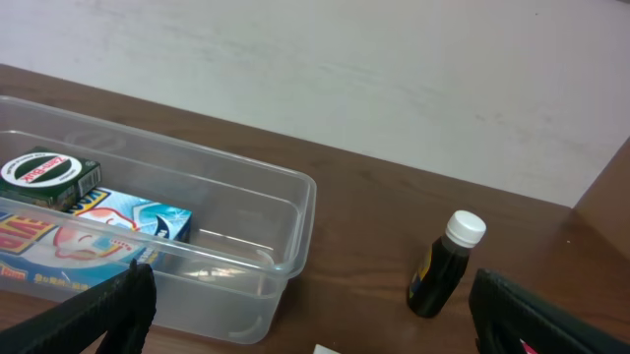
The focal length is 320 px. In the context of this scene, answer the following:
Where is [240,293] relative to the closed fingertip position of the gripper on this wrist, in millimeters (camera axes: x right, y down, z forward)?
(-47, 44, 118)

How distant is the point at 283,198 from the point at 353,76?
1.061 feet

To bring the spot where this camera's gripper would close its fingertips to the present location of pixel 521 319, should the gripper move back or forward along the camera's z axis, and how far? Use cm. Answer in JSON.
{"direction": "back", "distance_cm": 2.4}

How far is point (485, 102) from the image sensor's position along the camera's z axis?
564 mm

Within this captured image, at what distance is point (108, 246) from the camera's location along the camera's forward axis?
0.202 m

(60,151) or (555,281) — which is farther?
(555,281)

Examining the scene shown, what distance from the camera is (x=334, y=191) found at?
48.8 cm

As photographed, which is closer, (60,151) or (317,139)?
(60,151)

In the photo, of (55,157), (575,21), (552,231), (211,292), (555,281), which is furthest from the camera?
(552,231)

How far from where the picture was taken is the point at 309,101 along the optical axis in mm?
578

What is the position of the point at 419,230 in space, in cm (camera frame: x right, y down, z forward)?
(15.3, 7.8, 45.3)

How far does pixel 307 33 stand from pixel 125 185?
0.364 metres

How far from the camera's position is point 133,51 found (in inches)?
21.65

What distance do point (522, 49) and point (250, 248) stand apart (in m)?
0.532

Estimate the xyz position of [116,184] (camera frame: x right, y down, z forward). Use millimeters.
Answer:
(-197, 9, 320)

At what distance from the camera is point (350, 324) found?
293mm

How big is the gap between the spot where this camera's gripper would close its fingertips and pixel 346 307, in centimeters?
23.7

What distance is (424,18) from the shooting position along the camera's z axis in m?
0.505

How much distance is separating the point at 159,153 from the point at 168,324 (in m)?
0.150

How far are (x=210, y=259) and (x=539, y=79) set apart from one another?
24.00 inches

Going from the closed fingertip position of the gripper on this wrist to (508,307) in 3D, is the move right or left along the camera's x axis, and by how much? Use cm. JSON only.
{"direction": "right", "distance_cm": 4.7}

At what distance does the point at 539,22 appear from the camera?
1.647 feet

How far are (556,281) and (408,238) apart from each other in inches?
8.36

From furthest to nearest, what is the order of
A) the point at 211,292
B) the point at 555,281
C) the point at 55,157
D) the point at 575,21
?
the point at 575,21
the point at 555,281
the point at 55,157
the point at 211,292

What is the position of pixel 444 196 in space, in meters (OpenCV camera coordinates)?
(0.234, 0.036, 0.564)

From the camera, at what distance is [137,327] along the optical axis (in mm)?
89
